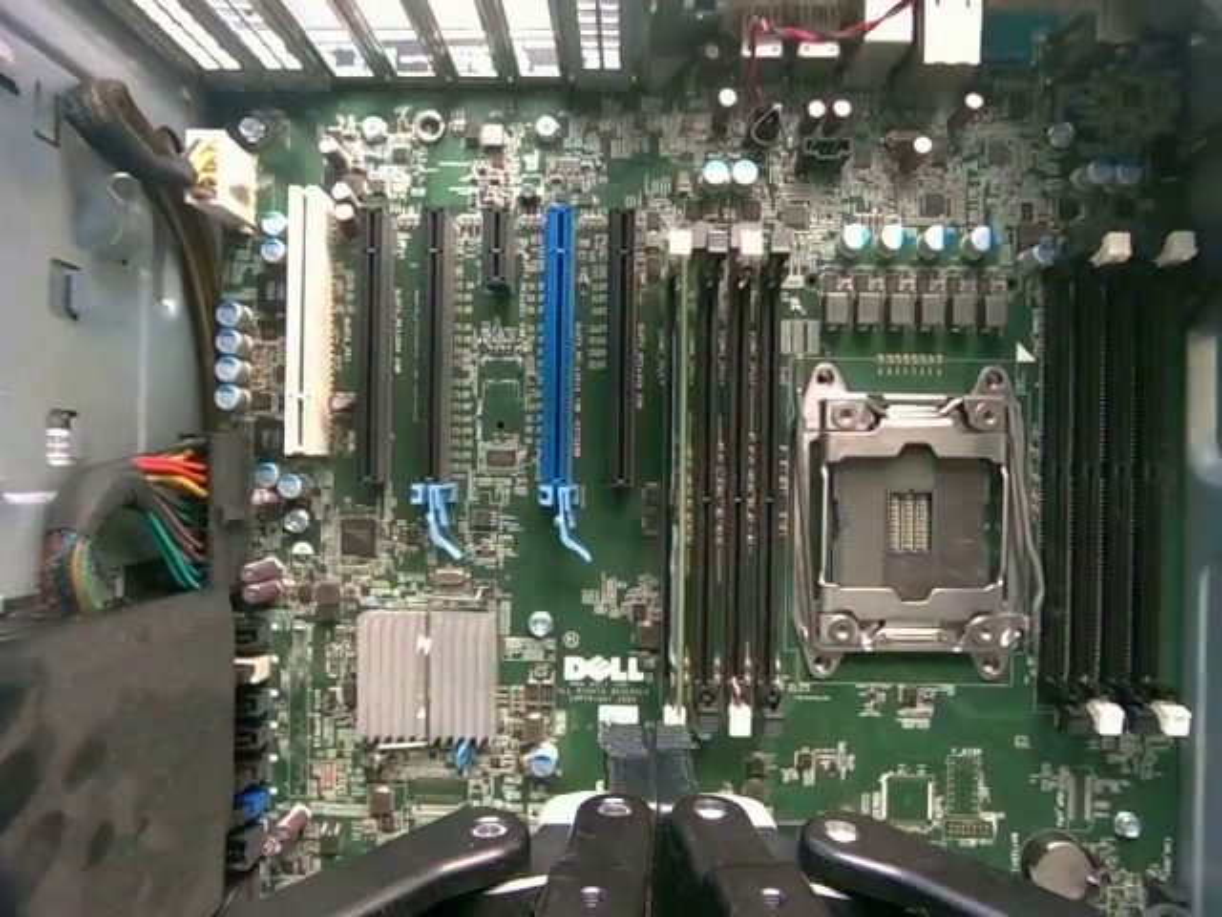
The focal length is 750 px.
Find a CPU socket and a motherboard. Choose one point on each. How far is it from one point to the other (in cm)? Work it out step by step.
CPU socket: pixel (905, 476), depth ≈ 25.0 cm
Motherboard: pixel (728, 411), depth ≈ 25.3 cm
Offset in the image plane ≈ 6.3 cm
Depth offset = 25.3 − 25.0 = 0.3 cm
Straight-line distance = √(offset in the image plane² + depth offset²) = √(6.3² + 0.3²) = 6.3 cm
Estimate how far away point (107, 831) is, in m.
0.18
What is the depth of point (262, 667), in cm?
25.3
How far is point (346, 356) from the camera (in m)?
0.26
